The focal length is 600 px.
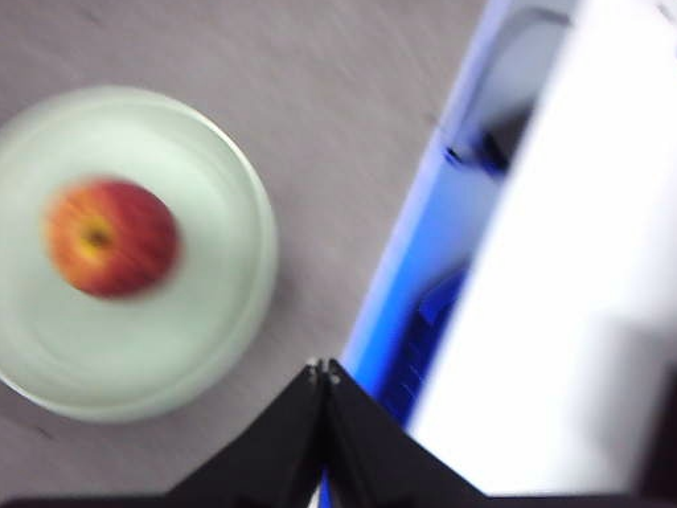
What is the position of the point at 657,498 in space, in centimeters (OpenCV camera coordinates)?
(18.1, 13.9, 34.6)

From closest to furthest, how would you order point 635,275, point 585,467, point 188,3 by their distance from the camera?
point 585,467 → point 635,275 → point 188,3

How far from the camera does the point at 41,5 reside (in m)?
0.43

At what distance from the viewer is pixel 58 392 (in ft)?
1.17

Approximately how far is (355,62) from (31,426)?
0.32 meters

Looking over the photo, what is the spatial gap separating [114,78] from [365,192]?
0.20 meters

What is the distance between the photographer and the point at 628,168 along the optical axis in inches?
15.31

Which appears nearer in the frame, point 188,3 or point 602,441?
point 602,441

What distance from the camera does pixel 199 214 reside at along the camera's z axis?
0.39 meters

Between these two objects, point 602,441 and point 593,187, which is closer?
point 602,441

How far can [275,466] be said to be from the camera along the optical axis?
0.09m

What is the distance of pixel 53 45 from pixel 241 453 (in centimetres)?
42.5

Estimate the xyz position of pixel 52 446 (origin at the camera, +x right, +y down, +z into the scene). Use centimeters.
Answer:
(-17.7, 11.9, 36.8)

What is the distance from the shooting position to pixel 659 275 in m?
0.37

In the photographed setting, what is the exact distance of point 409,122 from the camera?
1.333 feet

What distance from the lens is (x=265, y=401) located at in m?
0.37

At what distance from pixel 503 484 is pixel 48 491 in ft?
0.89

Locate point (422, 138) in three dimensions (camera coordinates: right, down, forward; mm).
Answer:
(56, -77, 404)

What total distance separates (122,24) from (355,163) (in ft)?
0.64

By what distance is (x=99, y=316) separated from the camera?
380 millimetres

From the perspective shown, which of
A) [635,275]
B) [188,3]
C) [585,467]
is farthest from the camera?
[188,3]

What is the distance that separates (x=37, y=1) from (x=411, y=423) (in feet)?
1.29

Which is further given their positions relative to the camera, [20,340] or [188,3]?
[188,3]
